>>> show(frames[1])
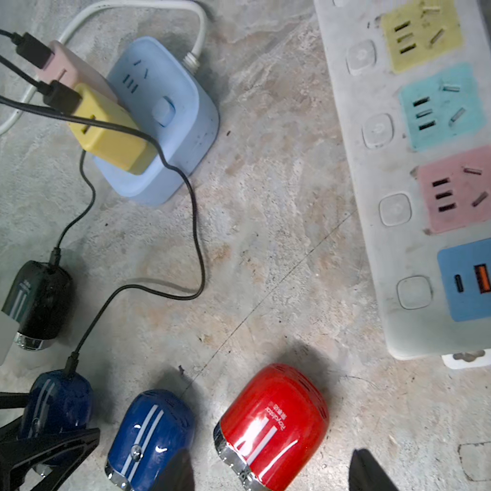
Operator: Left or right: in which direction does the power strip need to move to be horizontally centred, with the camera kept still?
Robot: Left.
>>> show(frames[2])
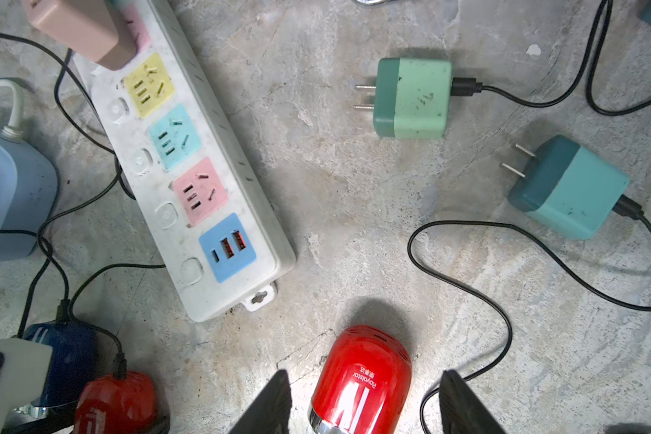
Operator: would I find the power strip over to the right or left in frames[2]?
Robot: Left.
